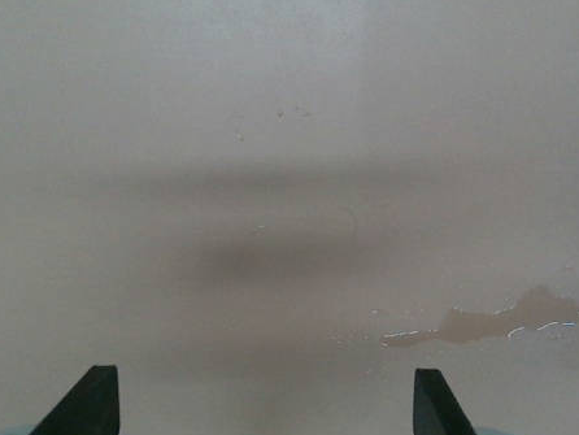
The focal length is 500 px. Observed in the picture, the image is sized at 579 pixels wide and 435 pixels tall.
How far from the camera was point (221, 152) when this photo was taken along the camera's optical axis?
0.54m

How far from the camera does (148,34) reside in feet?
1.66

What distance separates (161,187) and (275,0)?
23.2 cm

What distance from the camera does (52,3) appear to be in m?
0.50

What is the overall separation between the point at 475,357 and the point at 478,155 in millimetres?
251

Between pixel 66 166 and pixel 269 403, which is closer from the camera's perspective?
pixel 66 166

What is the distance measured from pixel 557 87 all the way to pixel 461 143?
4.67 inches

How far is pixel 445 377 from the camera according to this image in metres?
0.62

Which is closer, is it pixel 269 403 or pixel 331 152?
pixel 331 152

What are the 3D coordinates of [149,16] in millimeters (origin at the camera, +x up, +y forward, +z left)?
(204, 501, 142)

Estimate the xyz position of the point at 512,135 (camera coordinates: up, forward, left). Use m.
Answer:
(0.090, 0.544, -0.245)

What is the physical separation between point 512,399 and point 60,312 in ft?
1.84

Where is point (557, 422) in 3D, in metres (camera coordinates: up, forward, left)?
(-0.263, 0.648, -0.344)

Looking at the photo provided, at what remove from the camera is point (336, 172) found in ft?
1.81

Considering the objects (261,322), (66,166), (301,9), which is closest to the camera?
(301,9)

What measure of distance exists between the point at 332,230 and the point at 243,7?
0.26m

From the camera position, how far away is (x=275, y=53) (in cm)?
51.4

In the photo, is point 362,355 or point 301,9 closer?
point 301,9

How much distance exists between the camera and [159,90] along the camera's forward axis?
1.713 feet

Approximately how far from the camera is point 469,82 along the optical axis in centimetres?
52.7

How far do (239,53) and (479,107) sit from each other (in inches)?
10.37

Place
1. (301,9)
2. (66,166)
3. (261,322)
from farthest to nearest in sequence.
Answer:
1. (261,322)
2. (66,166)
3. (301,9)

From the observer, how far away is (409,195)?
0.56m
